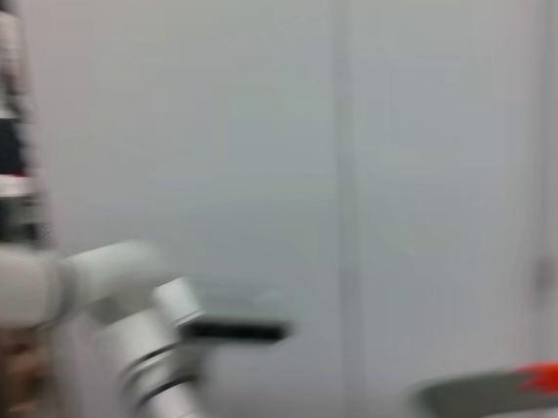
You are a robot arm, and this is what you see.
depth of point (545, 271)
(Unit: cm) 79.2 cm
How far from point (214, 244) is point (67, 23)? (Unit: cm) 35.3 cm
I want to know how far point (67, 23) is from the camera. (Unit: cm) 79.4 cm
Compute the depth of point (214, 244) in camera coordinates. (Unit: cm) 83.2 cm
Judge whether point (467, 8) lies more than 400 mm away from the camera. yep
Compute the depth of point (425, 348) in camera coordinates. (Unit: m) 0.831 m
